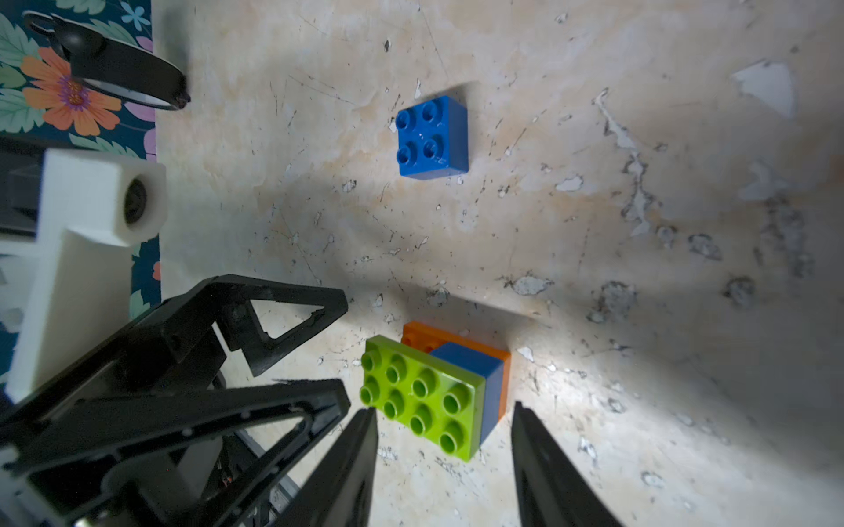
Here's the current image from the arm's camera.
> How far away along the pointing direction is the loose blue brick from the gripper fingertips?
The loose blue brick: 8.5cm.
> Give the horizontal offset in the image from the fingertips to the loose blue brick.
0.1cm left, approximately.
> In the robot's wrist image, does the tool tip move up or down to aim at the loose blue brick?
That's a move up.
